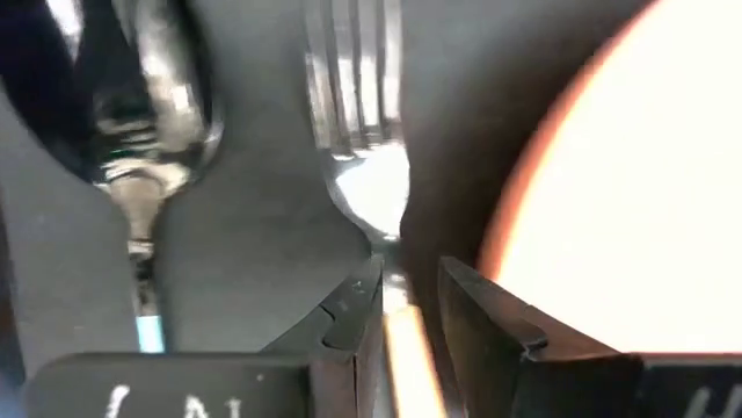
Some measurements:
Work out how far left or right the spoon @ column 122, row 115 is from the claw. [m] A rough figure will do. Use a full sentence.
The lateral shift required before the jaws line up with the spoon @ column 122, row 115 is 0.07 metres left.
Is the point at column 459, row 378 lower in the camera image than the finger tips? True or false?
True.
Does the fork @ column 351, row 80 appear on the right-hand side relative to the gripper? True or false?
False
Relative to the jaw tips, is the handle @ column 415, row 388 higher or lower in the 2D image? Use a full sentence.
The handle @ column 415, row 388 is lower in the 2D image.
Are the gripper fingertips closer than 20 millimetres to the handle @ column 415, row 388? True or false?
False
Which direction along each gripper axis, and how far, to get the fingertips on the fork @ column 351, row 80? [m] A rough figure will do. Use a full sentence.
Using the gripper's own axes, the move from the fingertips to the fork @ column 351, row 80 is 0.02 metres left, 0.05 metres up and 0.02 metres forward.
